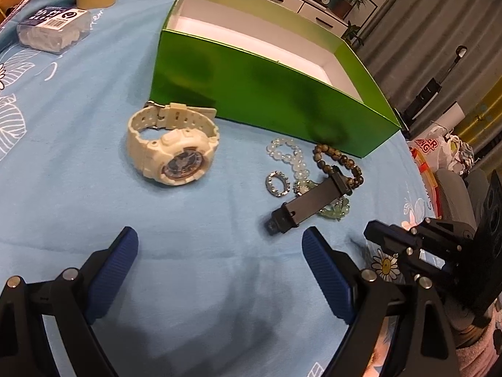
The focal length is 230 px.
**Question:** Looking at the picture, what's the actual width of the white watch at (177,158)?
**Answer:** About 5.9 cm.

